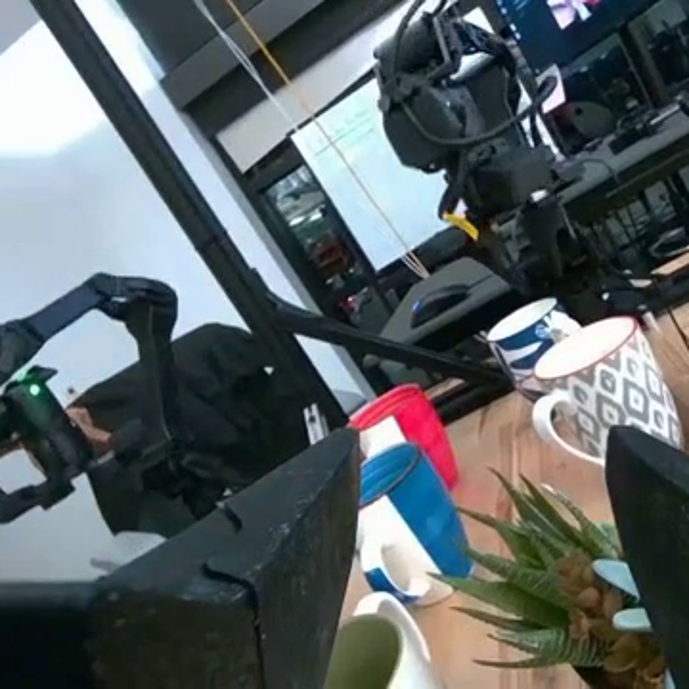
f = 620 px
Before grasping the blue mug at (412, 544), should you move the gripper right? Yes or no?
no
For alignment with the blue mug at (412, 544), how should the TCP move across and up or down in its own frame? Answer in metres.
left by 0.02 m, down by 0.23 m
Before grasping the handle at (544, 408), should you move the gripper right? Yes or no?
yes
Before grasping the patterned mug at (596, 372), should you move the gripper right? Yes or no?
yes
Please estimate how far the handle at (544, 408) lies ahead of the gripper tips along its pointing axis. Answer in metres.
0.30 m
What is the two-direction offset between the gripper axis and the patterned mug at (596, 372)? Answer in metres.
right by 0.10 m, down by 0.11 m
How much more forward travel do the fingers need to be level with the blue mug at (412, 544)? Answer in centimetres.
27 cm
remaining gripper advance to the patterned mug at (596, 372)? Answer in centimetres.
30 cm
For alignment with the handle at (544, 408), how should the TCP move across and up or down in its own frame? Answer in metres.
right by 0.07 m, down by 0.14 m
